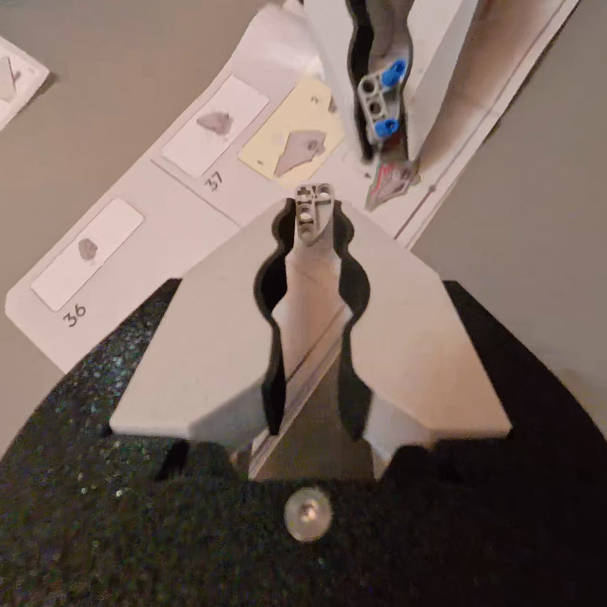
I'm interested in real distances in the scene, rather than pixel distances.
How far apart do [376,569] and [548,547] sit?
2.1cm

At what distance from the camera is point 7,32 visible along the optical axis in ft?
0.682

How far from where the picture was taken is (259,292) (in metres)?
0.093

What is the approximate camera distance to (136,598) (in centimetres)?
4.9

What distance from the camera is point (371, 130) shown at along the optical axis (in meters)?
0.143

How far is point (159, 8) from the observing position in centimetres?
19.9

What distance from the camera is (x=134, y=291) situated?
16.9 cm

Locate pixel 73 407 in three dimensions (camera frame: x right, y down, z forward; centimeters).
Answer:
(-3.9, 1.7, 7.1)

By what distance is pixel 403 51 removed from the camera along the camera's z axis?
176 mm

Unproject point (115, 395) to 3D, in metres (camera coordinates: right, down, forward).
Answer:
(-0.033, 0.015, 0.073)

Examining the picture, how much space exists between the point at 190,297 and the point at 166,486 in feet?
0.143

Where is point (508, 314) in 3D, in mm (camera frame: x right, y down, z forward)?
(78, 3, 149)

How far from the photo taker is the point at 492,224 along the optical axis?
6.15 inches

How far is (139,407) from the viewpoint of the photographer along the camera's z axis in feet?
0.232

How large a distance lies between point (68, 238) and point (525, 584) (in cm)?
19.4
